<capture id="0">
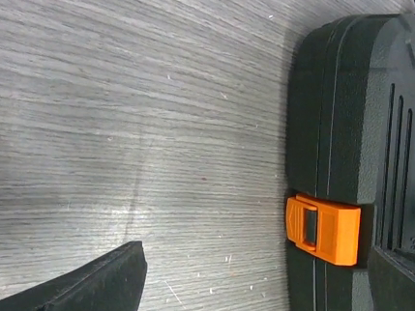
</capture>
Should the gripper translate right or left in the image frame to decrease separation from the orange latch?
right
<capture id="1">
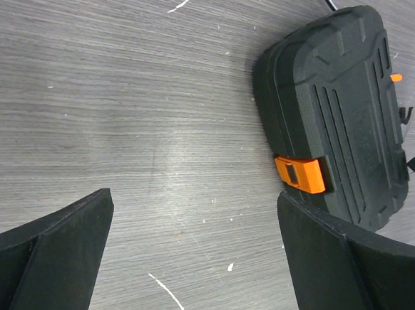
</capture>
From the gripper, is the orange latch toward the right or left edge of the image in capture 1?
right
